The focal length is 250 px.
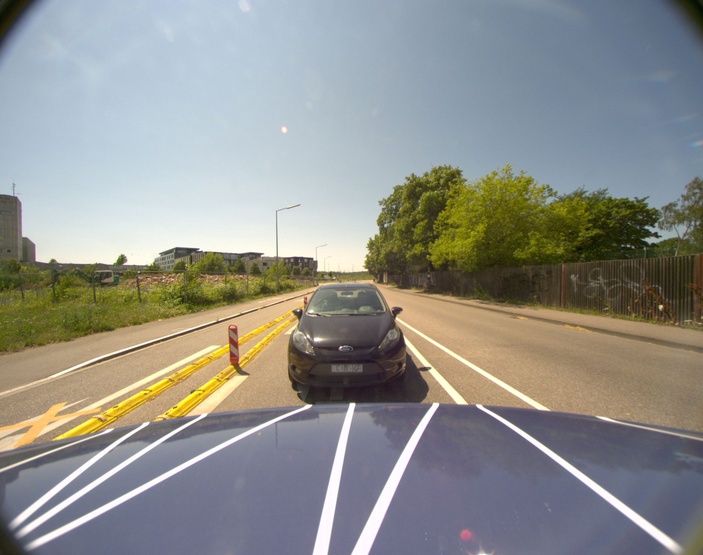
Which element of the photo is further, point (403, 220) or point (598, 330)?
point (403, 220)

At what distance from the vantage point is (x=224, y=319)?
33.8ft

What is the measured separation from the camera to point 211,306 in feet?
44.4

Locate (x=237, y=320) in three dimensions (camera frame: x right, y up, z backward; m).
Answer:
(-4.87, -1.72, -10.47)

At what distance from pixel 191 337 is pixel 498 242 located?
17496 millimetres

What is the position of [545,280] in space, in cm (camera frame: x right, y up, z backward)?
(923, -2, -1182)

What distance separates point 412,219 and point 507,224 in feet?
32.2

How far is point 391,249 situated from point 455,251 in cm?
1147

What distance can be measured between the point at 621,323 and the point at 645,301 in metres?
0.94

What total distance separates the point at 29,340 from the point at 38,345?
0.65 ft

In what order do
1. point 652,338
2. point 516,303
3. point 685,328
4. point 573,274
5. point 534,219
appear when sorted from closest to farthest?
point 652,338 < point 685,328 < point 573,274 < point 516,303 < point 534,219

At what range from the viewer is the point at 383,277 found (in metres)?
63.1

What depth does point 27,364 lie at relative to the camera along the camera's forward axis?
16.3ft

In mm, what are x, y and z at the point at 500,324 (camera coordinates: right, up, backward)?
(5439, -1628, -9098)

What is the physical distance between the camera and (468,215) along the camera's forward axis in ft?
47.2

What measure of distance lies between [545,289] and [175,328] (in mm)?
15707

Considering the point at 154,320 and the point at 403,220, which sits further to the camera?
the point at 403,220

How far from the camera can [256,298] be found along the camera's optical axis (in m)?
18.9

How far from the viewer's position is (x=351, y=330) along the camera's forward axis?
3437mm

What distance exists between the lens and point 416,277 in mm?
30723

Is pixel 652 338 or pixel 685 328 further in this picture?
pixel 685 328

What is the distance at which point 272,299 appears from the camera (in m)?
19.9

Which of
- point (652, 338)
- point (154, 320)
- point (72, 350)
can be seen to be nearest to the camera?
point (72, 350)
